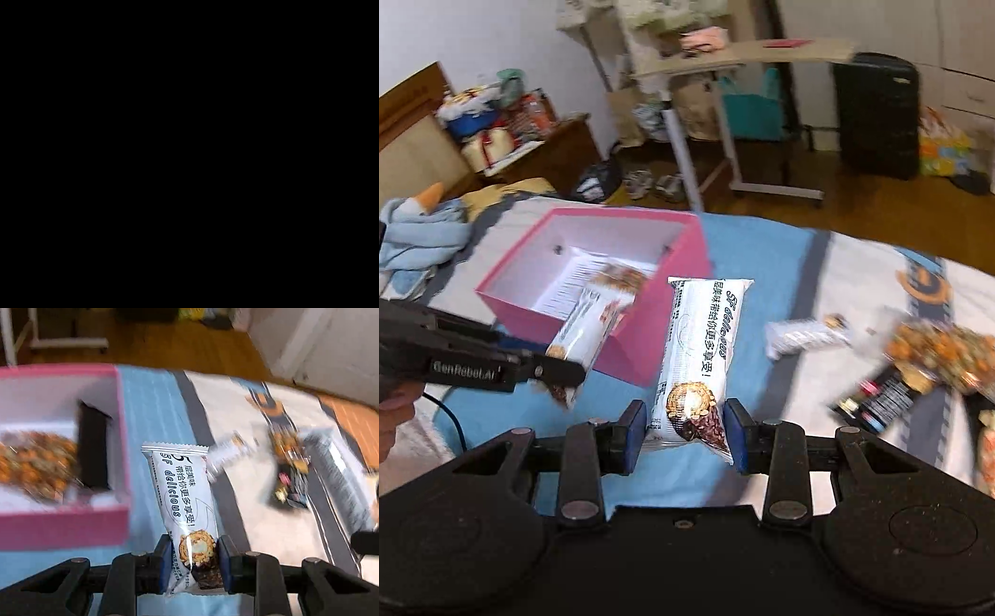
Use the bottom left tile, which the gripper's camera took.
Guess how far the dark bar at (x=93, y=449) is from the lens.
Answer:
Approximately 34.3 cm.
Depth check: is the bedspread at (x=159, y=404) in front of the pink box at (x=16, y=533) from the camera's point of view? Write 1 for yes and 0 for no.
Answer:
0
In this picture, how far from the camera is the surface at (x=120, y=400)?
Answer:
Approximately 30.8 cm.
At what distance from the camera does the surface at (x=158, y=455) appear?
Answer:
Approximately 16.5 cm.
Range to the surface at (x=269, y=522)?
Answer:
Approximately 38.1 cm.
